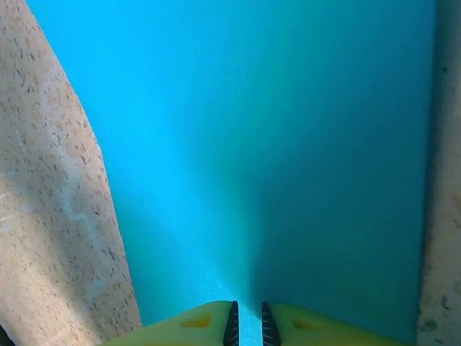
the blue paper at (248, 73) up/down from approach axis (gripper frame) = up: 5.5 cm
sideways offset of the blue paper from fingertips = left: 0.1 cm
